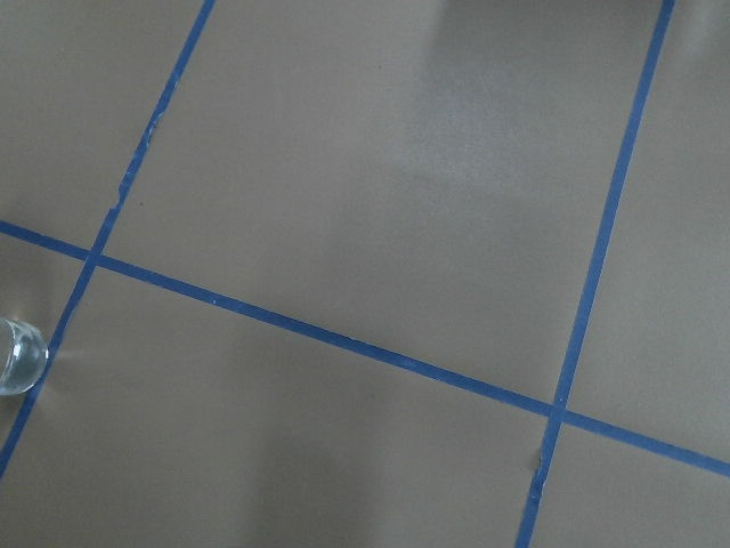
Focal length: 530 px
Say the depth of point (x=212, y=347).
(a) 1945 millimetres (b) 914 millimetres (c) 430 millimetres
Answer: (c)
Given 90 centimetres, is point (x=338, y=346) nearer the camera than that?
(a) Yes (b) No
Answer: (a)
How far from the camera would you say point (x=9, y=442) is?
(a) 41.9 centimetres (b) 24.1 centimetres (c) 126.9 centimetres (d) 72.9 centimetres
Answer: (a)
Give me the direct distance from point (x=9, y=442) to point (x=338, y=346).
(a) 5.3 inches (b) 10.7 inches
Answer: (b)
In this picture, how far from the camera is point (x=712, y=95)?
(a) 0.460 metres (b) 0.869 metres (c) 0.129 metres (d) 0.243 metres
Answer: (a)
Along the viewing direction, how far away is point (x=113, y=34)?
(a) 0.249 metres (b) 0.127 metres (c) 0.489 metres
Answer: (c)
